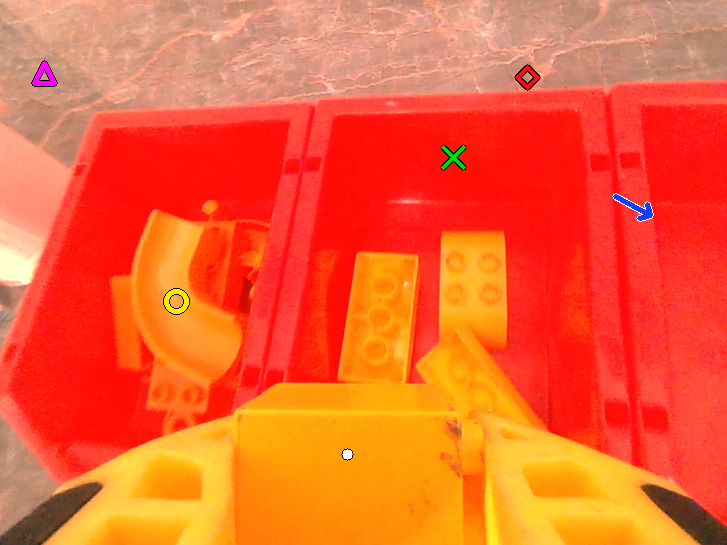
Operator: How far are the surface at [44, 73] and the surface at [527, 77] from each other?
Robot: 0.390 m.
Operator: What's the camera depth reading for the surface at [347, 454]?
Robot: 0.072 m.
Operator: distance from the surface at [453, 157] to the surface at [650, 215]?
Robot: 0.089 m.
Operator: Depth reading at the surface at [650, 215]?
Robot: 0.150 m.
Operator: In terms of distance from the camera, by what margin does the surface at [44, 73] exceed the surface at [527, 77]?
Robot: 0.100 m.
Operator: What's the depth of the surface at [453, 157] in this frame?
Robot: 0.211 m.
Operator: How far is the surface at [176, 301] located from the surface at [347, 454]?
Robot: 0.157 m.
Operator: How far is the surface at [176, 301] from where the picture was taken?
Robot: 0.203 m.
